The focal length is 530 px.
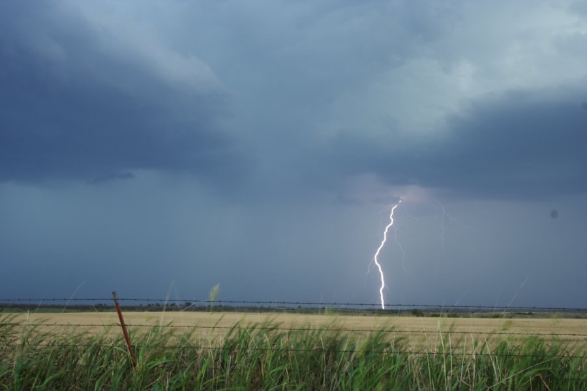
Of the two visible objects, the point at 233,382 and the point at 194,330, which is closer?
the point at 233,382

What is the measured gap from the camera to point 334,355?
23.3 ft

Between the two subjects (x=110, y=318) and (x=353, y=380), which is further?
(x=110, y=318)

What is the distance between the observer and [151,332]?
752cm

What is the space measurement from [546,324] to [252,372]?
38248mm

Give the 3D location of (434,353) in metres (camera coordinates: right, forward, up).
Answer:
(1.86, 6.93, -2.09)

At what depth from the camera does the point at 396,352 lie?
7.08 meters

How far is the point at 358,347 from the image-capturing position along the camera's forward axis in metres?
7.09

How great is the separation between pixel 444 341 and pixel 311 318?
1.97m

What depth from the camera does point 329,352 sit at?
7.12 metres

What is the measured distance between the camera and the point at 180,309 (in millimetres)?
7637

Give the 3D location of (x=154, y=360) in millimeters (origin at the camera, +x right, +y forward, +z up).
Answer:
(-1839, 6938, -2184)

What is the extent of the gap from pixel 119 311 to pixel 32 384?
4.39 feet

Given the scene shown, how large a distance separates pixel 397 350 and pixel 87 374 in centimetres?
413

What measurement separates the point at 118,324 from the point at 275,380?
2358 mm

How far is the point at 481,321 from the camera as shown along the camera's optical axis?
40719mm

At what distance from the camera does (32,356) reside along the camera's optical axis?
7031mm

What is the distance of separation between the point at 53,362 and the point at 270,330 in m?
2.91

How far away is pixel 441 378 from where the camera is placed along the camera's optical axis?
6.75 meters

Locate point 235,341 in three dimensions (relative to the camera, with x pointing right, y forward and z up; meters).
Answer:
(-0.79, 7.19, -2.00)
